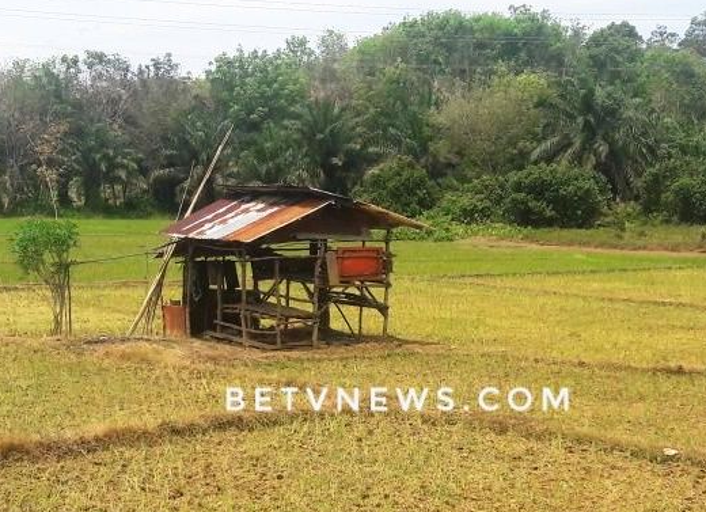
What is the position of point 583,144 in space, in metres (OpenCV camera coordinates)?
(9.80, -4.74, 42.43)

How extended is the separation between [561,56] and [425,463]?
210 feet

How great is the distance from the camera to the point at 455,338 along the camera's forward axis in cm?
1500

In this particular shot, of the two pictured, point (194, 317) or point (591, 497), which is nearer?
point (591, 497)

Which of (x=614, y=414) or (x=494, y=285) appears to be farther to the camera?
(x=494, y=285)

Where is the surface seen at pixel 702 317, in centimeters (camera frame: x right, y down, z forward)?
(621, 109, 1760)

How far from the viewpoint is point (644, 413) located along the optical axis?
9.95 meters

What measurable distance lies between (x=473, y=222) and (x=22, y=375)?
31539mm

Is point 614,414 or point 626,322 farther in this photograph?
point 626,322

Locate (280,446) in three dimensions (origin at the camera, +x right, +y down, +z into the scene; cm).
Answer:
(-62, 162, 854)

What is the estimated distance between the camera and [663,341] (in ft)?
48.5

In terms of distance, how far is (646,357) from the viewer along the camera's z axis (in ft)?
43.4

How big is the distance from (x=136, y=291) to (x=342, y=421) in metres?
12.6

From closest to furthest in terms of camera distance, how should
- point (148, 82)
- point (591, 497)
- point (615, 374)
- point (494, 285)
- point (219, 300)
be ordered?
point (591, 497) < point (615, 374) < point (219, 300) < point (494, 285) < point (148, 82)

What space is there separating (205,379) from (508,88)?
40196 mm

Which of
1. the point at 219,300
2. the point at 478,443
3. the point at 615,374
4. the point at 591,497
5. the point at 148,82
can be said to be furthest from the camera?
the point at 148,82

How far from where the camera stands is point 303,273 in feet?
48.2

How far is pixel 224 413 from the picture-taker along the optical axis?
9.46 m

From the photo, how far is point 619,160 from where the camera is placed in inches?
1692

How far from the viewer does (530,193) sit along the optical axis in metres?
39.4

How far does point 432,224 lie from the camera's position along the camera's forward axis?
4057cm

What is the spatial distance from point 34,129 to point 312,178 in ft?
41.9

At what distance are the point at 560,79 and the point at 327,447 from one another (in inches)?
1712
